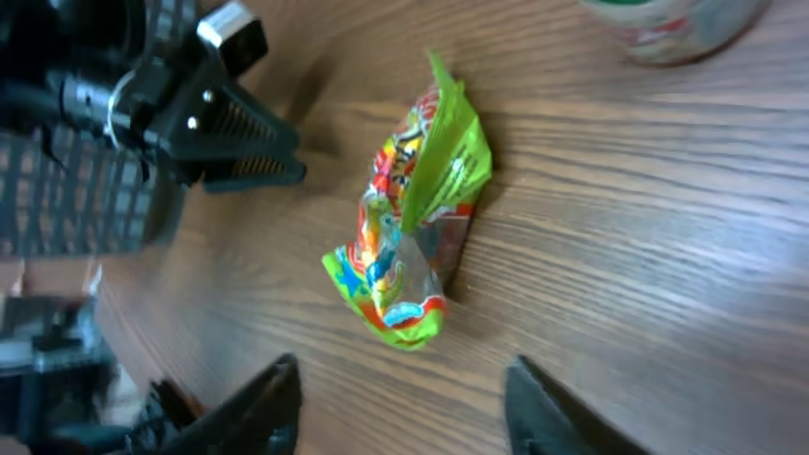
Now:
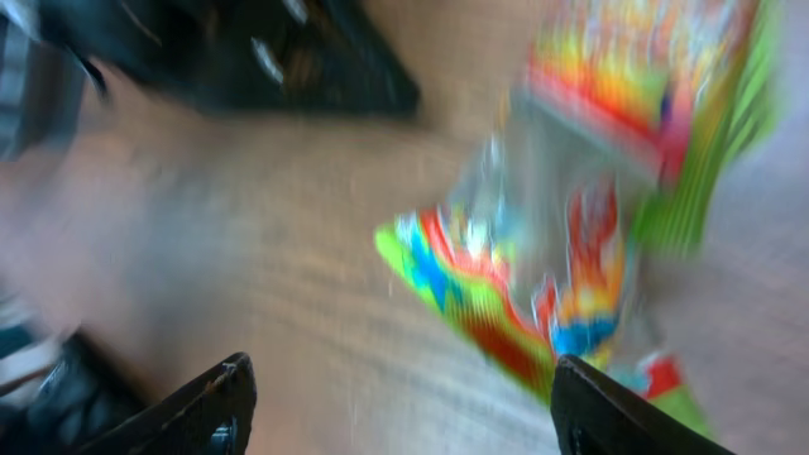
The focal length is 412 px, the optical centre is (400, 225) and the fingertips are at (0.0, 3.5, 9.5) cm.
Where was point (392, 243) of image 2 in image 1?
[332, 262]
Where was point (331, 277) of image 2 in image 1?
[316, 303]
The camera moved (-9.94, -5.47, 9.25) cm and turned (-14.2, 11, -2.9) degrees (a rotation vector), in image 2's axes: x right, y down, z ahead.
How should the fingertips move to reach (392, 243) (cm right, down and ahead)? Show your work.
Same point in image 1: (332, 262)
Lens distortion: small
Without the rotation = (332, 262) rotated by (14.2, -11, 2.9) degrees = (246, 152)
Disparity in x = 246 - 392 = -146 px
Pixels from centre = 246 - 400 = -154 px
Depth = (focal length * move right - pixels from centre * move ahead) / disparity = (412 * (-9.94) - (-154) * 9.25) / (-146) = (-4095.28 - (-1424.5)) / (-146) = -2670.78 / (-146) = 18.3 cm
Right of the camera = (x - centre x) * depth / focal length = (392 - 400) * 18.3 / 412 = -0.4 cm
Down from the camera = (y - centre y) * depth / focal length = (243 - 225) * 18.3 / 412 = 0.8 cm
From the fingertips = (right, down, depth) - fingertips = (-0.4, 0.8, 18.3) - (0.0, 3.5, 9.5) = (-0.4, -2.7, 8.8) cm
Would the fingertips close on that exact spot? no
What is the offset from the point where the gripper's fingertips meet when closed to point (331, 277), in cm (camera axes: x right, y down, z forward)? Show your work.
Same point in image 1: (316, 303)
Lens distortion: small
Without the rotation = (316, 303) rotated by (14.2, -11, 2.9) degrees = (229, 195)
Disparity in x = 229 - 331 = -102 px
Pixels from centre = 229 - 400 = -171 px
Depth = (focal length * move right - pixels from centre * move ahead) / disparity = (412 * (-9.94) - (-171) * 9.25) / (-102) = (-4095.28 - (-1581.75)) / (-102) = -2513.53 / (-102) = 24.6 cm
Right of the camera = (x - centre x) * depth / focal length = (331 - 400) * 24.6 / 412 = -4.1 cm
Down from the camera = (y - centre y) * depth / focal length = (277 - 225) * 24.6 / 412 = 3.1 cm
From the fingertips = (right, down, depth) - fingertips = (-4.1, 3.1, 24.6) - (0.0, 3.5, 9.5) = (-4.1, -0.4, 15.1) cm
Would the fingertips close on that exact spot? no
